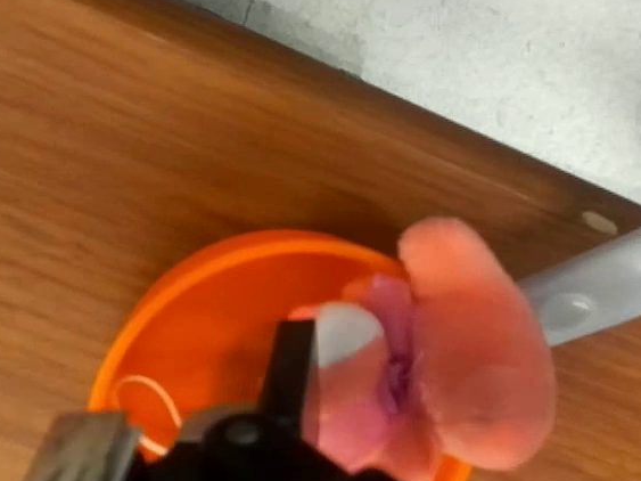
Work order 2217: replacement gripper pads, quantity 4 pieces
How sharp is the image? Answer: The image is rather soft and blurry, especially around the objects close to the camera.
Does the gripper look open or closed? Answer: It's hard to tell from this view
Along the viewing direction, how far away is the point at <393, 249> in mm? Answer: The estimated depth of the point at <393, 249> from the camera is 209 mm.
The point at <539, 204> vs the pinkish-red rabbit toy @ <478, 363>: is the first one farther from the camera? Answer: yes
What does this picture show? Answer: A pink and salmon-coloured soft object rests at the edge of a round orange container on a wooden surface, with dark and grey gripper parts in the foreground.
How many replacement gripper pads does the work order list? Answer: The work order lists 4 pieces.
